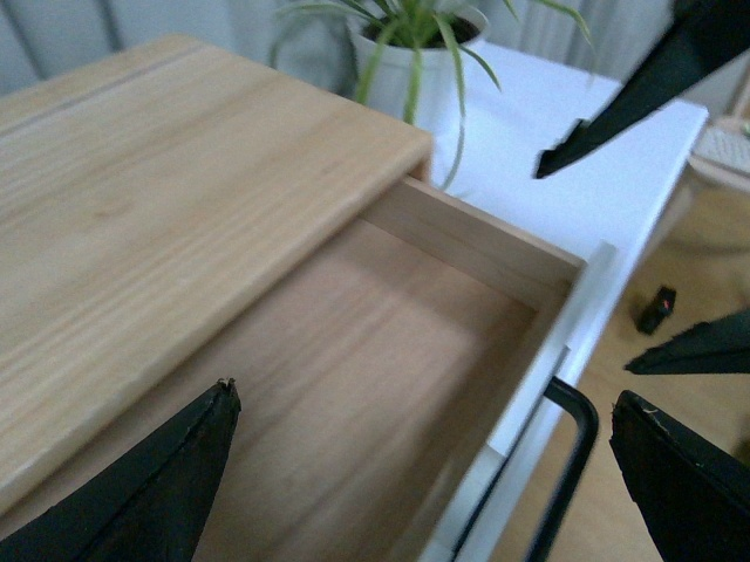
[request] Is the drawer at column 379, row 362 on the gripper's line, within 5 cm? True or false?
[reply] false
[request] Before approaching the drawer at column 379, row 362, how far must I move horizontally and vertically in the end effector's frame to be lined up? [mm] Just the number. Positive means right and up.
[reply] -6, -115
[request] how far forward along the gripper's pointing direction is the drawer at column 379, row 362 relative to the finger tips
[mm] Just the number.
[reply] 150
